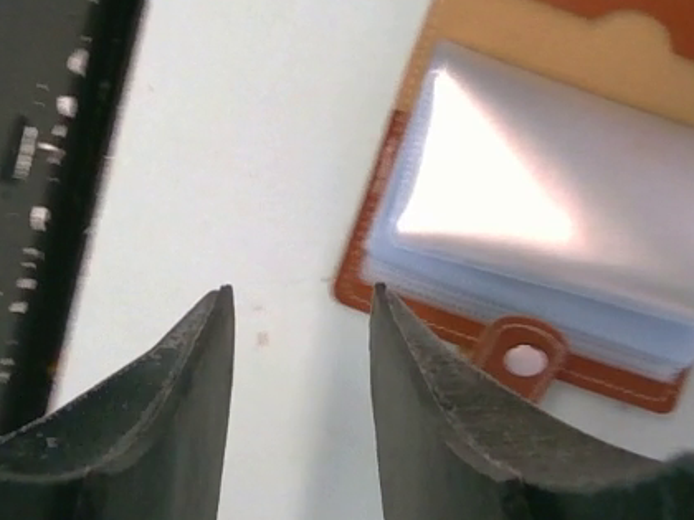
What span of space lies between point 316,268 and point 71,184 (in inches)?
2.97

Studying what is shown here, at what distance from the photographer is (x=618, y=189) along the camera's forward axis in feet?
0.637

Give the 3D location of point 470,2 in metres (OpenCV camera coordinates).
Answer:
(0.032, -0.068, 0.188)

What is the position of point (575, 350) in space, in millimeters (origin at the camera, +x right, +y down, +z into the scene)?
(64, 25, 204)

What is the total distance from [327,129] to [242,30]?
0.038 m

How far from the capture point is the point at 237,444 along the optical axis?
0.210m

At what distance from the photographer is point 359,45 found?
20.3 centimetres

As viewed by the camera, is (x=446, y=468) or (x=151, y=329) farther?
(x=151, y=329)

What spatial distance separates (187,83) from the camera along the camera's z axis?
0.202m

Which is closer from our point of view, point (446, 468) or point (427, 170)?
point (446, 468)

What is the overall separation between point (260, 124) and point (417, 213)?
0.053 meters

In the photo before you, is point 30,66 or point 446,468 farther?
point 30,66

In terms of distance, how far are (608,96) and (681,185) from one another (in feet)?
0.101

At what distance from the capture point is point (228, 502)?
0.211 metres

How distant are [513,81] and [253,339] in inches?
4.07

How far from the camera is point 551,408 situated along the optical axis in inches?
8.39

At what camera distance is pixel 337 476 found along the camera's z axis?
0.696 ft

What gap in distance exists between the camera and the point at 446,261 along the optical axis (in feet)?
0.654

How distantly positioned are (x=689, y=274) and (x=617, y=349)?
1.11 inches

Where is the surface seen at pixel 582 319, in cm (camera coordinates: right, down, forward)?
(6.5, 1.6, 20.4)

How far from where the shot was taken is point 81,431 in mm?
78
